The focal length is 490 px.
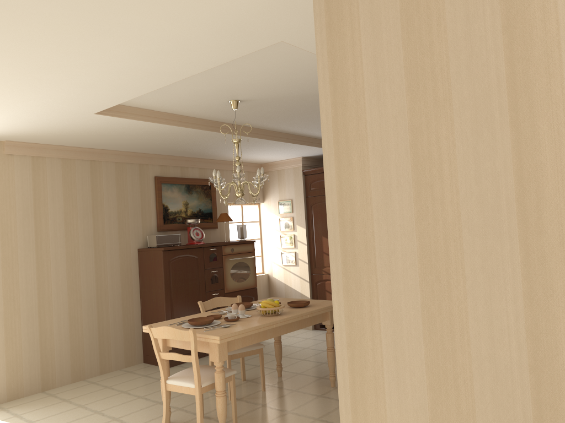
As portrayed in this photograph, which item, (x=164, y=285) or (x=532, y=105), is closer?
(x=532, y=105)

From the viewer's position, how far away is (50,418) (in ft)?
13.5

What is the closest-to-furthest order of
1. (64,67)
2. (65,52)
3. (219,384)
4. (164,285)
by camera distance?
(65,52), (64,67), (219,384), (164,285)

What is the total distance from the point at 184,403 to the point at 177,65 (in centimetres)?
290

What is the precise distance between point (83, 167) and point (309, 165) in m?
3.19

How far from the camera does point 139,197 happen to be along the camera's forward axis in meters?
5.89

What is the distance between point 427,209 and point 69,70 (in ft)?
7.64

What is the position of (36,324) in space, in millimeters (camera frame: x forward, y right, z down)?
(4878, -2451, 1125)

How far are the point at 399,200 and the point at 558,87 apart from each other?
57 centimetres

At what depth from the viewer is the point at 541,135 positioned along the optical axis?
4.57ft

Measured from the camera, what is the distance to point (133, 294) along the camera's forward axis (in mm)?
5732

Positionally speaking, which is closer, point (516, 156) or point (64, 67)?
point (516, 156)

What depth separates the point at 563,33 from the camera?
53.3 inches

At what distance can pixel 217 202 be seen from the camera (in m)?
6.85

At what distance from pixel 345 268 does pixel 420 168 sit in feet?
1.52

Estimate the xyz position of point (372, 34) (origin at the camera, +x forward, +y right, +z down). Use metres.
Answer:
(1.74, 0.32, -0.63)

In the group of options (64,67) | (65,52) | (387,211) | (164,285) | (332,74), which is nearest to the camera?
(387,211)

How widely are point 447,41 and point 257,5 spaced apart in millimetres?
998

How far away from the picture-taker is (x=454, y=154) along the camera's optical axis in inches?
61.2

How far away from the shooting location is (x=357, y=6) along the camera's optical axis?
1.78 m

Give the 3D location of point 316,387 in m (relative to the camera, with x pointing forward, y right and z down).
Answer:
(4.50, 0.31, 1.62)

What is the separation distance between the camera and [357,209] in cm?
179

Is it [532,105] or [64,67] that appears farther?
[64,67]
